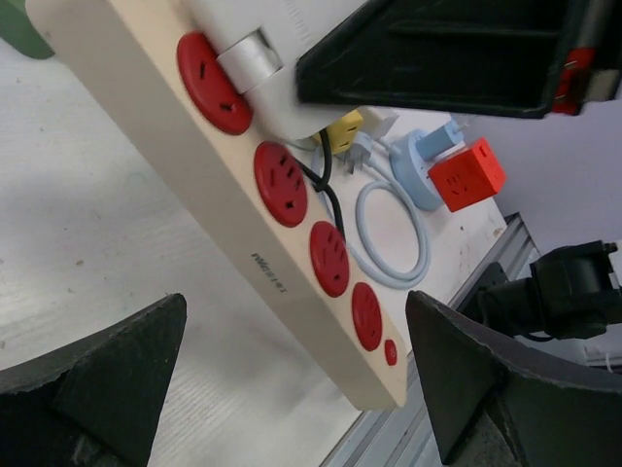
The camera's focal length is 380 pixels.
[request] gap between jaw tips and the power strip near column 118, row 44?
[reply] ~10.0 cm
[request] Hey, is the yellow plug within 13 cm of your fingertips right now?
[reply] Nope
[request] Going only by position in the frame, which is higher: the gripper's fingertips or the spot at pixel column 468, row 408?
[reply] The gripper's fingertips
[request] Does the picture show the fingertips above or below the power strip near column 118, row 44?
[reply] Below
